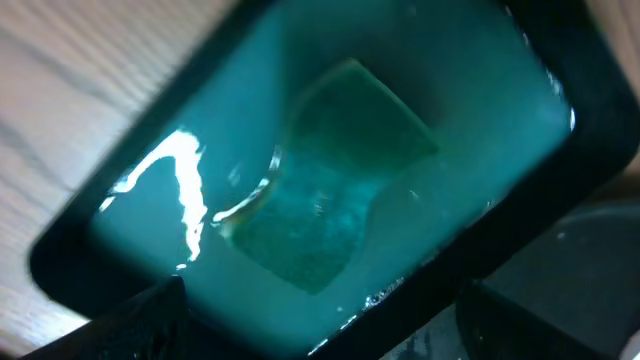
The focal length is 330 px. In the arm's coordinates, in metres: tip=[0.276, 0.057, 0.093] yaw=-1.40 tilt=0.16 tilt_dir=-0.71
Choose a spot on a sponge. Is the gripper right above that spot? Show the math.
Sponge: at (330, 189)
Where the gripper would land: (301, 188)
Gap right in the image ≈ 0.015 m
Gap up in the image ≈ -0.001 m
Image right, in the arm's axes = (cos(yaw), sin(yaw)) = (cos(-1.40), sin(-1.40)) = (0.170, -0.985)
Image up, in the arm's axes = (-sin(yaw), cos(yaw)) = (0.985, 0.170)
Move = gap right × image right + gap up × image up = 0.015 × (0.170, -0.985) + (-0.001) × (0.985, 0.170) = (0.002, -0.015) m
New position = tip + move = (0.276, 0.057) + (0.002, -0.015) = (0.278, 0.042) m
Distance to move = √(0.002² + (-0.015)²) = 0.015 m
Lined up (within 0.02 m)? 0.015 < 0.02, so yes
